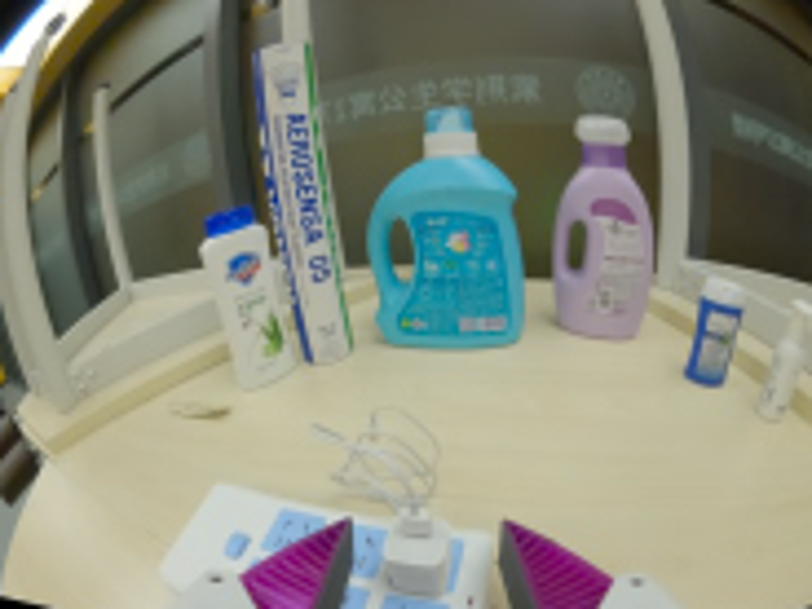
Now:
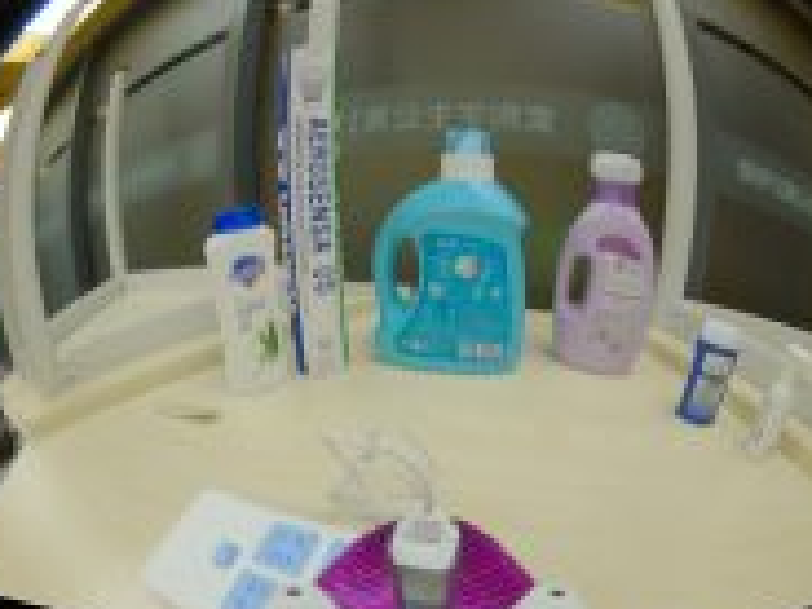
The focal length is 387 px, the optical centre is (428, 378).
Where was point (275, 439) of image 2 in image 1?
[284, 429]
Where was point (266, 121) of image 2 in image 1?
[251, 119]
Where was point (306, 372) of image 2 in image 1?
[312, 361]
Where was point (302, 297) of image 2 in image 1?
[300, 288]
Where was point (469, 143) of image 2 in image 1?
[450, 120]
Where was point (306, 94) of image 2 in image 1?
[281, 91]
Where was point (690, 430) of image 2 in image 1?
[700, 392]
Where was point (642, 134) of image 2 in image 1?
[631, 94]
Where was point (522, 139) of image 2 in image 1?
[510, 109]
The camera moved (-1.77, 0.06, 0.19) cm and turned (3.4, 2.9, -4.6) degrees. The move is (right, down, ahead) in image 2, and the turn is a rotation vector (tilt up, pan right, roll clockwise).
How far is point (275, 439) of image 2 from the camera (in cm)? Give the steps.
Match in image 1: (284, 429)
Lens distortion: too large to triangulate
Estimated depth ≈ 34.3 cm
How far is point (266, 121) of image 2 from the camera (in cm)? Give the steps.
Match in image 1: (251, 119)
Lens distortion: too large to triangulate
Estimated depth ≈ 70.1 cm
